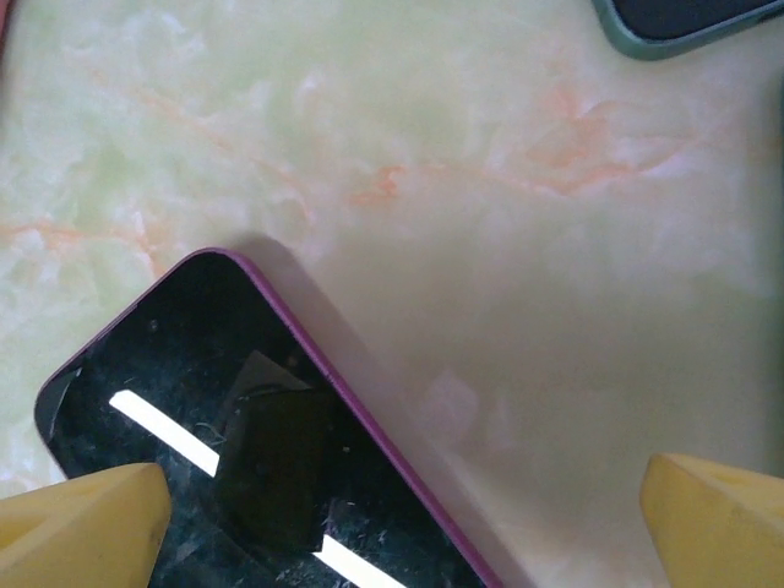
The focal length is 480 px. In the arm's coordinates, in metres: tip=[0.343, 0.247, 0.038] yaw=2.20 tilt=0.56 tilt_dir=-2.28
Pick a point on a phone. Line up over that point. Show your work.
Phone: at (208, 385)
Spot straight below the gripper: (414, 460)
Gap right in the picture ≈ -0.047 m
Gap up in the picture ≈ 0.018 m
Picture right, in the arm's axes = (cos(yaw), sin(yaw)) = (cos(2.20), sin(2.20)) = (-0.589, 0.808)
Picture up, in the arm's axes = (-sin(yaw), cos(yaw)) = (-0.808, -0.589)
Move = gap right · picture right + gap up · picture up = -0.047 · (-0.589, 0.808) + 0.018 · (-0.808, -0.589) = (0.013, -0.049) m
Target = tip + move = (0.343, 0.247) + (0.013, -0.049) = (0.356, 0.198) m
Distance to move = √(0.013² + (-0.049)²) = 0.051 m
Lined up to begin with (within 0.02 m)? 0.051 ≥ 0.02, so no
